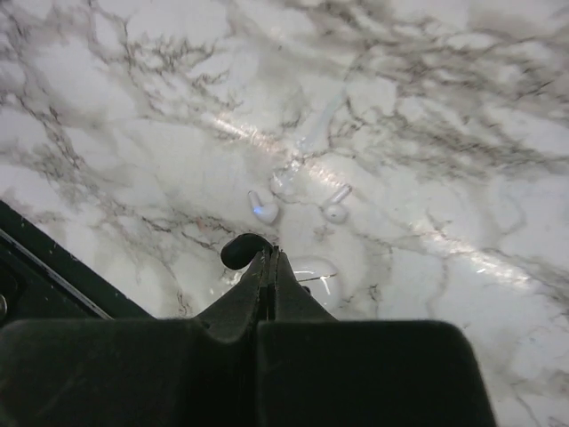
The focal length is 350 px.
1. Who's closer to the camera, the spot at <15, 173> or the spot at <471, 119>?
the spot at <471, 119>
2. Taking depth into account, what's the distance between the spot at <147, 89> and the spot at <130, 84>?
approximately 0.7 inches
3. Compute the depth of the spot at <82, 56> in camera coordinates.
approximately 13.2 inches
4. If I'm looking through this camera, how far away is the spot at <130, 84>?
approximately 12.7 inches
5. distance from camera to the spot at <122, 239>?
approximately 12.4 inches
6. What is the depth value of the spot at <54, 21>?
approximately 13.5 inches
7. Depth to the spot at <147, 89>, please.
approximately 12.6 inches
